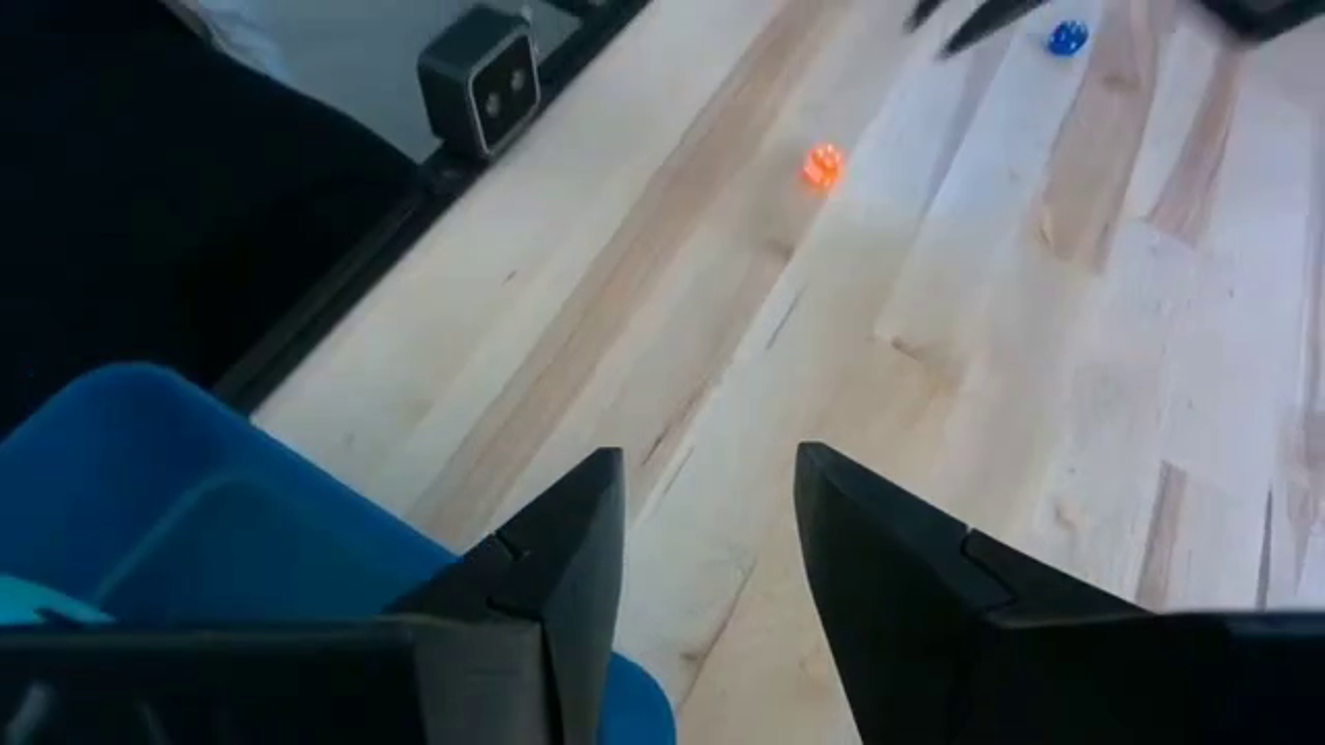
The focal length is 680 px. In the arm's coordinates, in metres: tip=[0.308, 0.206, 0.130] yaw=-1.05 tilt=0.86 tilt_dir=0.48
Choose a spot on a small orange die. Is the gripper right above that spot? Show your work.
Small orange die: at (820, 168)
Where the gripper would land: (669, 617)
Offset right in the image ≈ 0.073 m
Offset up in the image ≈ 0.205 m
Image right, in the arm's axes = (cos(yaw), sin(yaw)) = (cos(-1.05), sin(-1.05)) = (0.498, -0.867)
Image up, in the arm's axes = (-sin(yaw), cos(yaw)) = (0.867, 0.498)
Move = offset right × image right + offset up × image up = 0.073 × (0.498, -0.867) + 0.205 × (0.867, 0.498) = (0.214, 0.039) m
Target = tip + move = (0.308, 0.206) + (0.214, 0.039) = (0.522, 0.245) m
Length of the move = √(0.214² + 0.039²) = 0.218 m
Lined up (within 0.02 m)? 0.218 ≥ 0.02, so no
